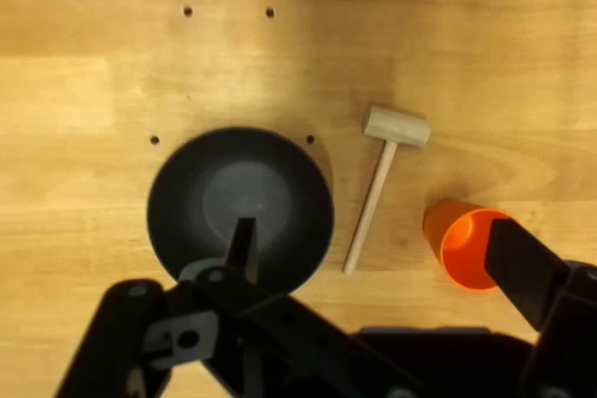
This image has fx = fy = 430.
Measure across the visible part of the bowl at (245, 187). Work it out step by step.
Real span ≈ 17.3 cm
Edge pixels: (150, 193), (333, 223)
Apparent span = √((333 - 150)² + (223 - 193)²) = 185 px
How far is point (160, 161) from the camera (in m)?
0.447
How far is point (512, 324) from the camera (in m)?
0.493
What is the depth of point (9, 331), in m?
0.480
